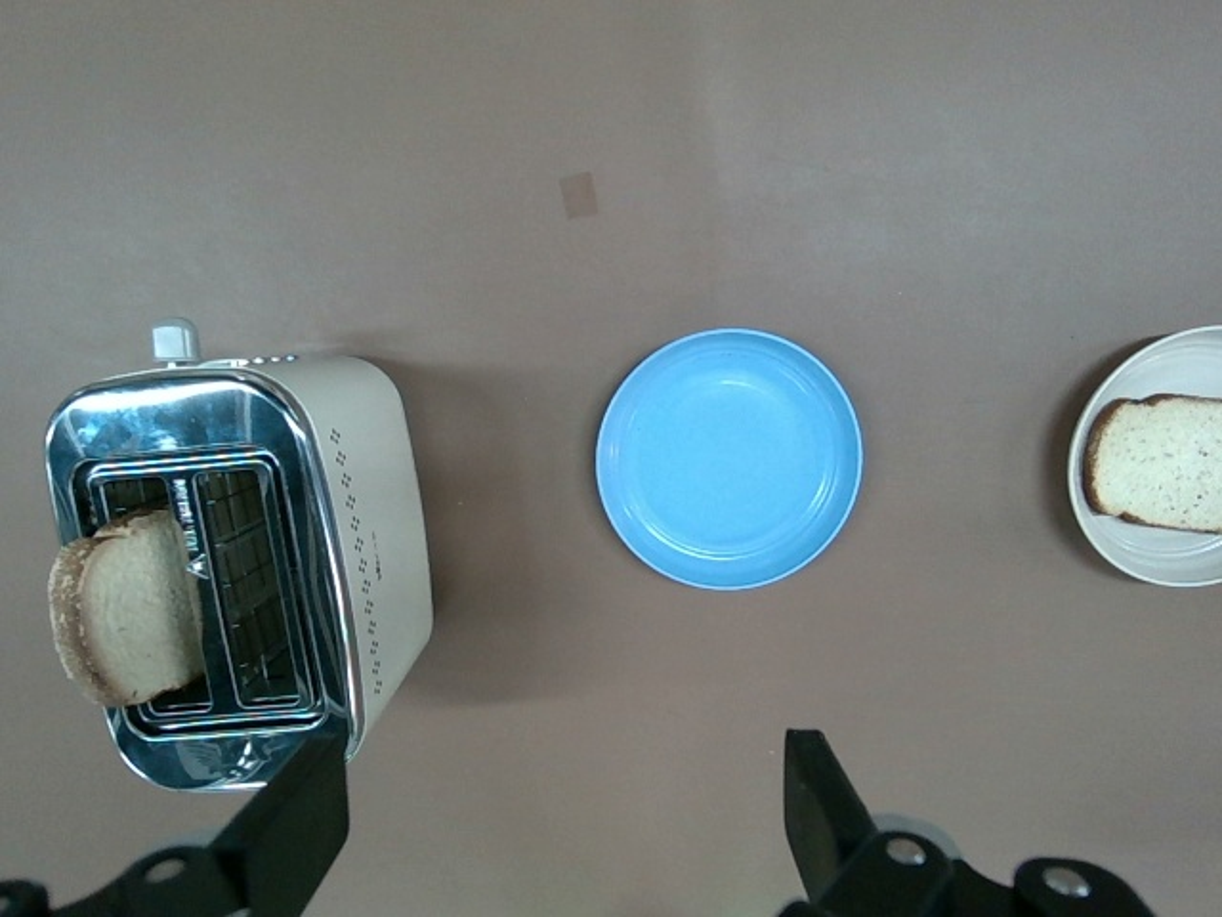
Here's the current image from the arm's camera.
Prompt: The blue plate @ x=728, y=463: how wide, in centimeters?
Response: The blue plate @ x=728, y=463 has a width of 19.9 cm.

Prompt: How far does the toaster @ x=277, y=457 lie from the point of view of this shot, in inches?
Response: Seen from the camera, the toaster @ x=277, y=457 lies at a depth of 15.6 in.

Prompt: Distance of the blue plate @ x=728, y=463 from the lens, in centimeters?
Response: Measured from the camera, the blue plate @ x=728, y=463 is 56.9 cm away.

